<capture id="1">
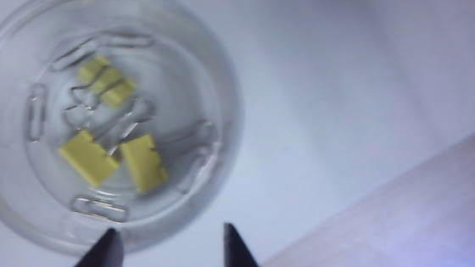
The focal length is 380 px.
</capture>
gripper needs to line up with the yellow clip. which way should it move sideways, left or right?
Left

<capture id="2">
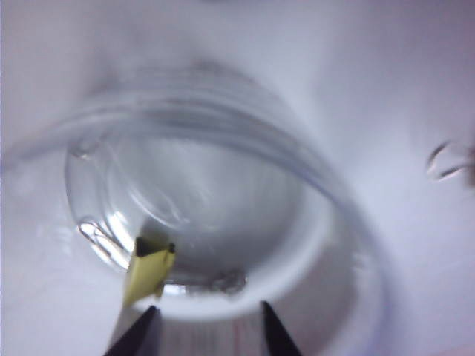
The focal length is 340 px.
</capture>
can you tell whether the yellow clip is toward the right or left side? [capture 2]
Left

